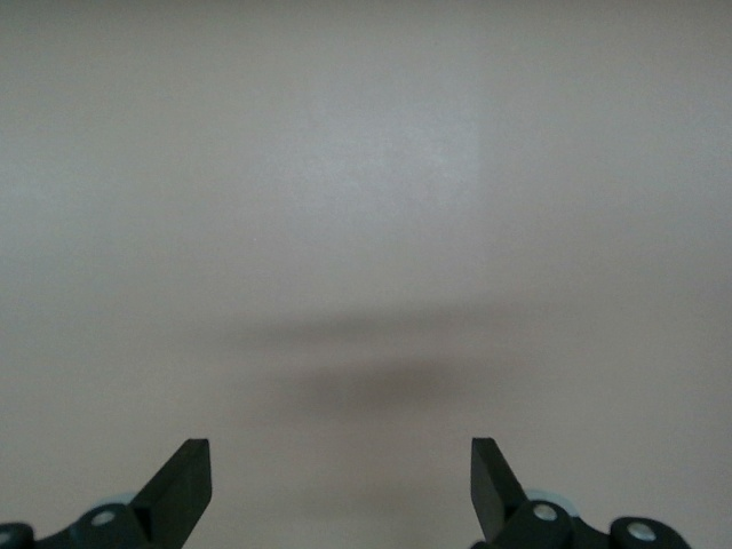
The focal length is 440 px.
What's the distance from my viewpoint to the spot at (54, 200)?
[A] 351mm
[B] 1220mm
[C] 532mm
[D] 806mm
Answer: [C] 532mm
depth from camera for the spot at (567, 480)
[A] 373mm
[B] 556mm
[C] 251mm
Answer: [B] 556mm
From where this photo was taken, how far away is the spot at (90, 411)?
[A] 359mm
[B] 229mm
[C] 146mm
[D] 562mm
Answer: [D] 562mm
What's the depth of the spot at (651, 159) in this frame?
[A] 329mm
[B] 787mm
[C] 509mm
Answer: [C] 509mm
